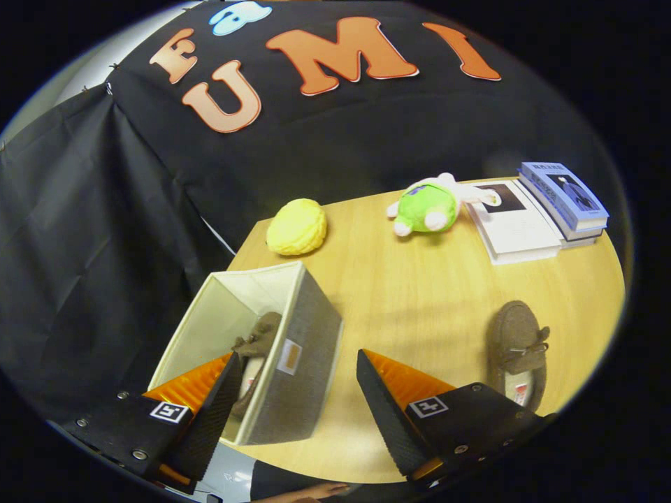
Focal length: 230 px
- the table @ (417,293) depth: 37.6 centimetres
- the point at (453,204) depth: 38.0 centimetres
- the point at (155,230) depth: 72.3 centimetres
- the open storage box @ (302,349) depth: 23.4 centimetres
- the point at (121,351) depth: 51.5 centimetres
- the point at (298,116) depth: 57.5 centimetres
